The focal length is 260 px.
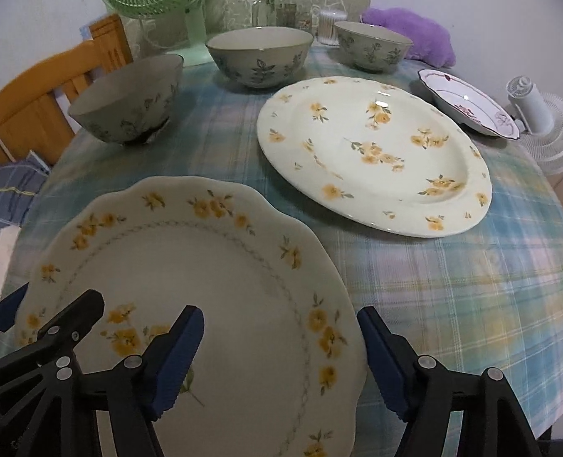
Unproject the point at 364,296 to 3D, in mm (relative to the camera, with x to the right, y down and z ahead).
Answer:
(49, 40, 144)

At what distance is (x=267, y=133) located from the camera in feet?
0.578

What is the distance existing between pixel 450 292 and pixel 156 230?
19.4cm

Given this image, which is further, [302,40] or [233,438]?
[302,40]

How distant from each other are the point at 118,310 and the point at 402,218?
0.587 feet

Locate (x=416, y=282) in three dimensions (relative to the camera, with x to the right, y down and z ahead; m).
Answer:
(0.088, 0.034, 0.148)

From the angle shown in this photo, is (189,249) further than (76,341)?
Yes

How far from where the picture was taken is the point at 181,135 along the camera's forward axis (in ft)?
0.759

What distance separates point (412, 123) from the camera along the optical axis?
0.223 m

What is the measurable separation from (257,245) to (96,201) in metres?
0.110

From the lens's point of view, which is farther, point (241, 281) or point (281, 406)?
point (241, 281)

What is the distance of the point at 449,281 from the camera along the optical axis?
147mm

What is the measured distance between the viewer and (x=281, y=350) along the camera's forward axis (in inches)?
4.47

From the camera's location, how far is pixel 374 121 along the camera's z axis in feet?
0.756

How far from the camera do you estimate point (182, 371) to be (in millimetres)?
75

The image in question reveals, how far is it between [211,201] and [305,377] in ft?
0.343

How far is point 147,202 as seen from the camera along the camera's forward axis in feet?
0.466
